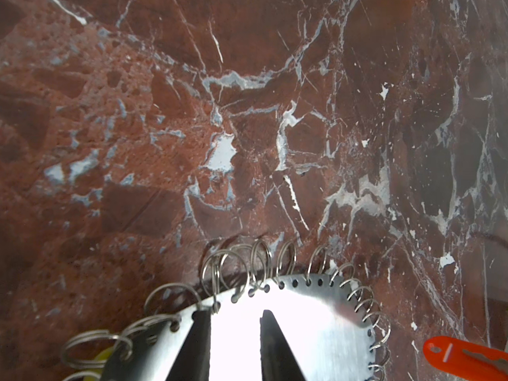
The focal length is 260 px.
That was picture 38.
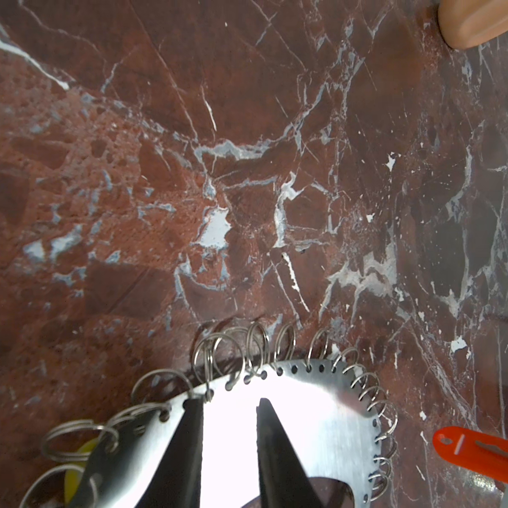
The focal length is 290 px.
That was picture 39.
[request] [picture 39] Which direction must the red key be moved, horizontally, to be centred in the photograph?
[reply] Left.
